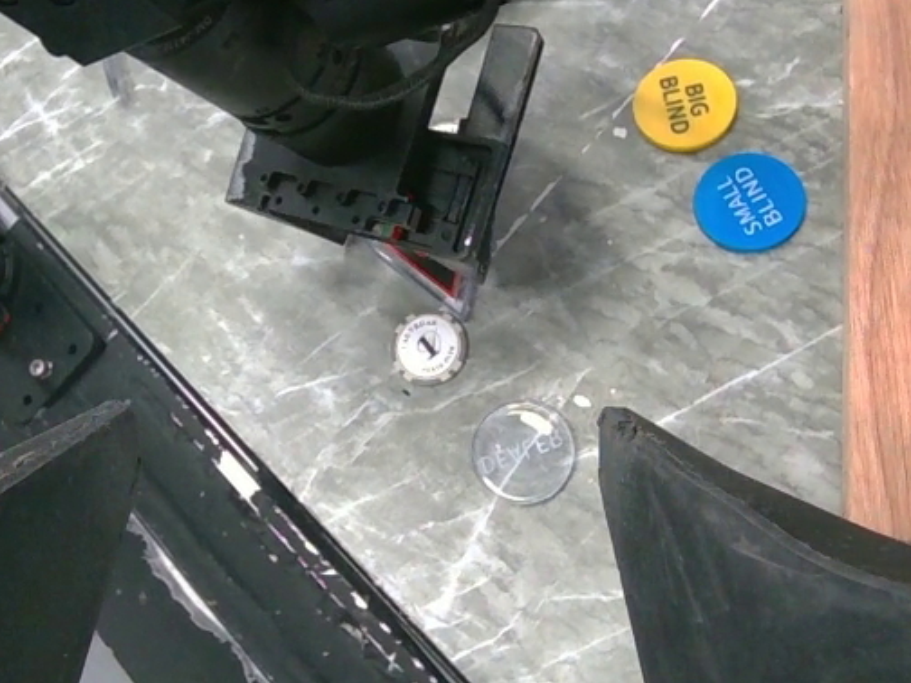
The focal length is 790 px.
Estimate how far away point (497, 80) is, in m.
0.320
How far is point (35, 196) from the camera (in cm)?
51.1
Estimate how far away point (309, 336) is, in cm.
43.0
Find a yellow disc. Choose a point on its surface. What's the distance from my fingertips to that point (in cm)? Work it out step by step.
Where the fingertips would meet: at (363, 420), depth ≈ 14.9 cm
Yellow disc: at (685, 94), depth ≈ 39.9 cm
Ahead = object depth − fingertip depth = 39.9 − 14.9 = 25.0 cm
Right of the fingertips ≈ 15.5 cm
Down from the fingertips ≈ -13.4 cm
Straight-line distance = √(ahead² + right² + down²) = √(25.0² + 15.5² + (-13.4)²) = 32.3 cm
